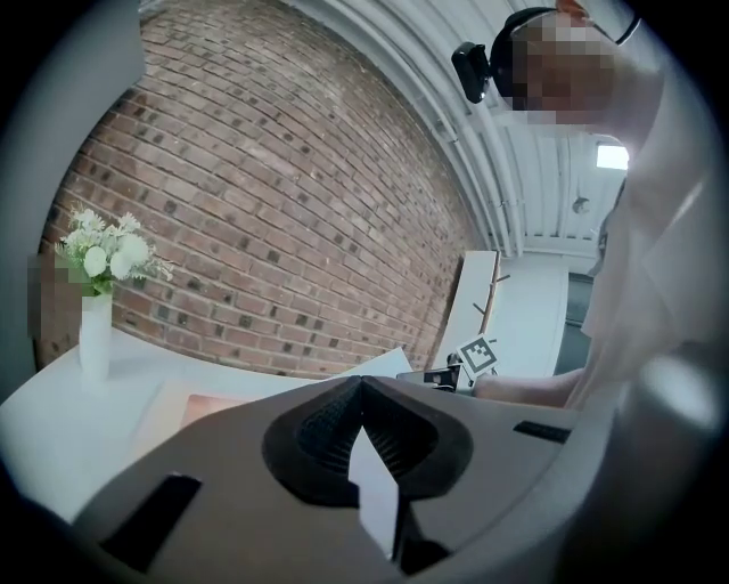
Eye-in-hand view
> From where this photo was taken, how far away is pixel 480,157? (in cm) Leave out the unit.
102.1
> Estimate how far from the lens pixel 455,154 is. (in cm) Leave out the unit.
118.0
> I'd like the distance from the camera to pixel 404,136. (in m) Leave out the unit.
0.844
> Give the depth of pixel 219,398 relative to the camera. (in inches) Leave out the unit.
10.6
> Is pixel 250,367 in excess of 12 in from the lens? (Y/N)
Y
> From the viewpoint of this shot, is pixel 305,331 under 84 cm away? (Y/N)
Y
